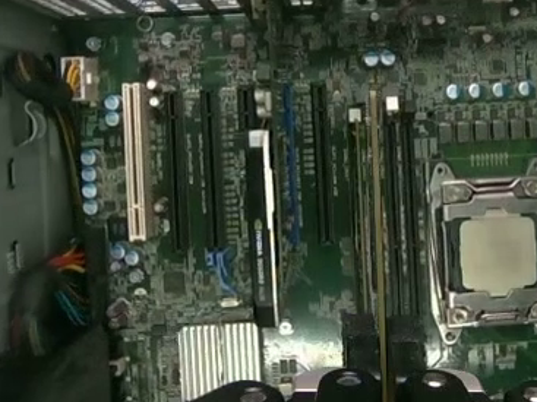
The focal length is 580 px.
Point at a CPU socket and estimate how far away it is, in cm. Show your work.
Location: (495, 250)
Endpoints: (491, 179), (501, 325)
Span in pixels = √((501 − 491)² + (325 − 179)²) = 146 px
Real span ≈ 8.3 cm
Depth = focal length × real span / span in pixels = 580 × 8.3 / 146 = 33.0 cm
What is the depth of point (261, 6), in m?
0.264
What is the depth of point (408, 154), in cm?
32.8
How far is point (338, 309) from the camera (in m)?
0.329
